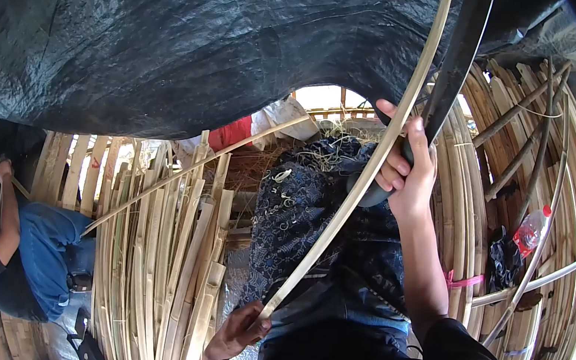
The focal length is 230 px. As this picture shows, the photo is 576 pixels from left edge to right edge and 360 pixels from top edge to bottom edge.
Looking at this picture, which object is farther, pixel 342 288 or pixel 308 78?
pixel 308 78

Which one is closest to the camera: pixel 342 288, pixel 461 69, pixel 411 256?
pixel 461 69

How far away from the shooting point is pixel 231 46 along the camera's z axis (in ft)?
1.497

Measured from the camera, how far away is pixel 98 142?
2.500 feet

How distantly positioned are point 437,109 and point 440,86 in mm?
32

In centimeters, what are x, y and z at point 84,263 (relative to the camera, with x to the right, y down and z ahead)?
(-80.3, 31.6, 58.2)

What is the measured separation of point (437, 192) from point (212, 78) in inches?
25.93

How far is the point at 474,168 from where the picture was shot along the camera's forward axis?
1.548 feet

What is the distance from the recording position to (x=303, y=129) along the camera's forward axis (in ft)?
3.615

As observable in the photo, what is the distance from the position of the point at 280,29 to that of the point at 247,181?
0.780m

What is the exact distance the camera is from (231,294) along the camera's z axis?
1.793 feet

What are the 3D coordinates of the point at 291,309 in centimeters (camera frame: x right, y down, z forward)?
(1.0, 26.4, 41.4)

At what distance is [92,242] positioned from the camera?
2.026ft

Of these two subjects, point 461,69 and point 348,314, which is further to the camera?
point 348,314

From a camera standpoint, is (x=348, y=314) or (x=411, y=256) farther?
(x=348, y=314)

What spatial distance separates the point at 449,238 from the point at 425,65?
0.429 m

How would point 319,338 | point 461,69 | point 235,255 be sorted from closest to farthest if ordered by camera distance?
point 461,69 < point 319,338 < point 235,255

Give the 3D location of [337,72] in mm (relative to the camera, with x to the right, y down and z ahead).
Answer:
(176, -374, 722)

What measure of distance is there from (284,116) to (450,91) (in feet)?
2.816

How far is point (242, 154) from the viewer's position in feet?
3.933

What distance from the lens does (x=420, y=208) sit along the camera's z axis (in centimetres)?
25.2

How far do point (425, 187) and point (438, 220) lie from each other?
351 mm

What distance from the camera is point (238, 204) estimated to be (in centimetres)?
109.7
